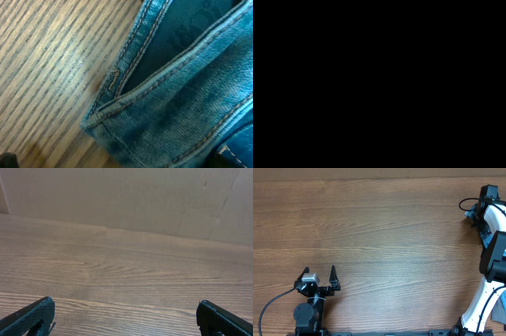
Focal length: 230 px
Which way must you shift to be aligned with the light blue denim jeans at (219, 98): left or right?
right
